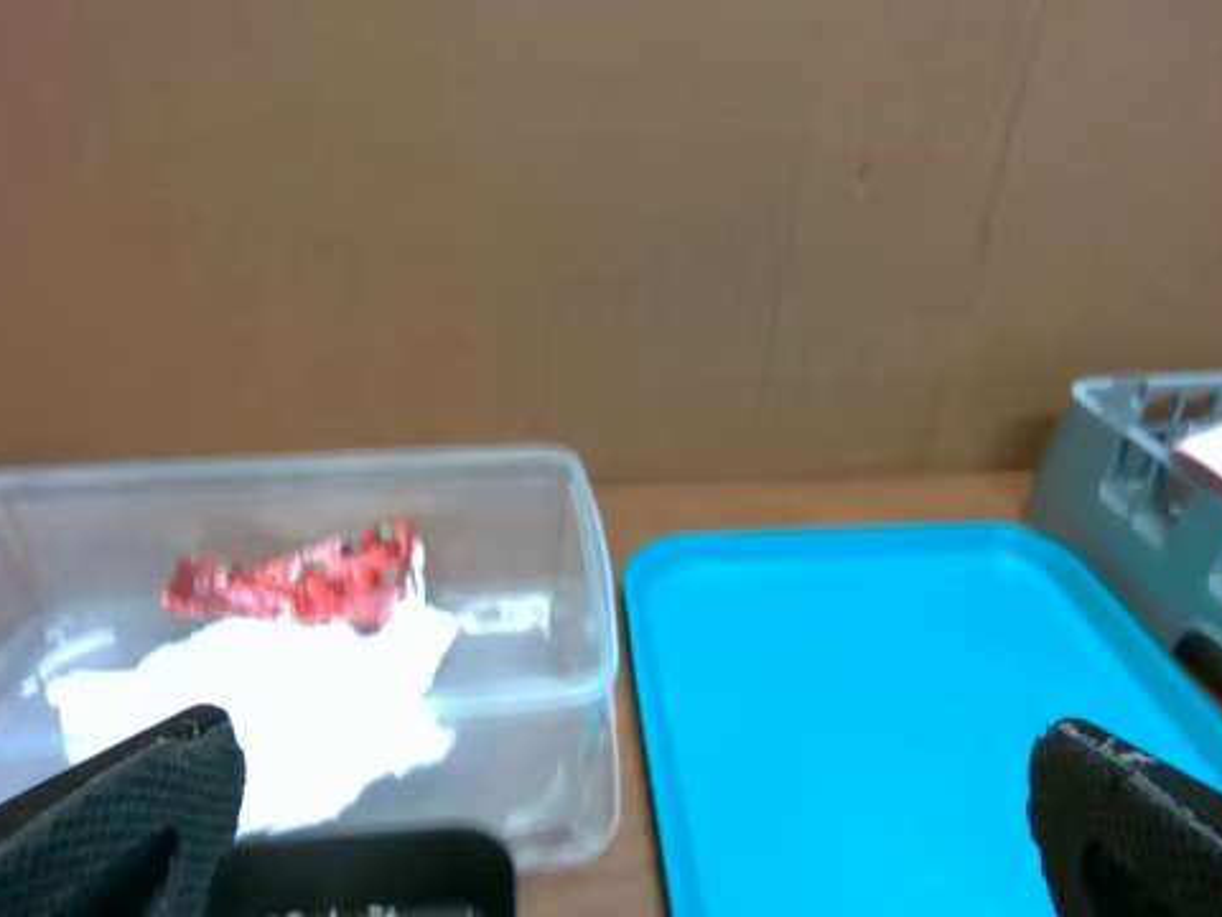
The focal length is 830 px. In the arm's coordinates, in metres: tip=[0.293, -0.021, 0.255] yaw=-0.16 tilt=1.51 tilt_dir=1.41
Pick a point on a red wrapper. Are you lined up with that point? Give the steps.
Red wrapper: pixel (342, 576)
Going straight down, the gripper lands: below the picture
Error right in the picture ≈ -0.157 m
Error up in the picture ≈ 0.305 m
Picture right, in the arm's axes = (cos(yaw), sin(yaw)) = (cos(-0.16), sin(-0.16)) = (0.987, -0.159)
Picture up, in the arm's axes = (-sin(yaw), cos(yaw)) = (0.159, 0.987)
Move = error right × picture right + error up × picture up = -0.157 × (0.987, -0.159) + 0.305 × (0.159, 0.987) = (-0.106, 0.326) m
New position = tip + move = (0.293, -0.021) + (-0.106, 0.326) = (0.187, 0.305) m
Length of the move = √((-0.106)² + 0.326²) = 0.343 m
Lined up (within 0.02 m)? 0.343 ≥ 0.02, so no
